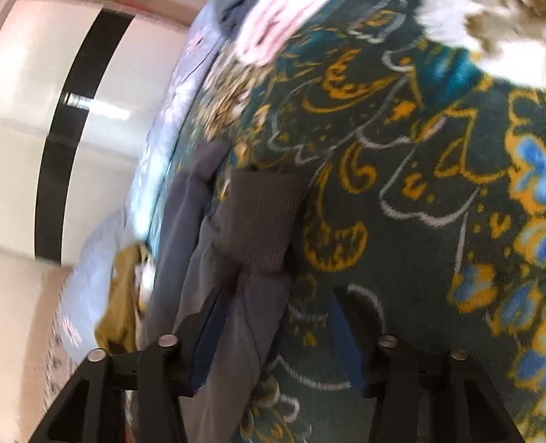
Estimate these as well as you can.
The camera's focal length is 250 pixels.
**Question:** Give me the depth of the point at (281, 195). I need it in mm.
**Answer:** 141 millimetres

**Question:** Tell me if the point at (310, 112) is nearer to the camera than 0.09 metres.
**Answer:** no

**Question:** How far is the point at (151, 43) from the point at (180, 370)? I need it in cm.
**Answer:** 195.6 centimetres

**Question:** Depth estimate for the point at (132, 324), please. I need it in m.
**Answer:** 0.441 metres

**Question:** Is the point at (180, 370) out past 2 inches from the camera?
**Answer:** yes

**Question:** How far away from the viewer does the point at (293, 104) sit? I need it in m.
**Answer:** 0.181 metres

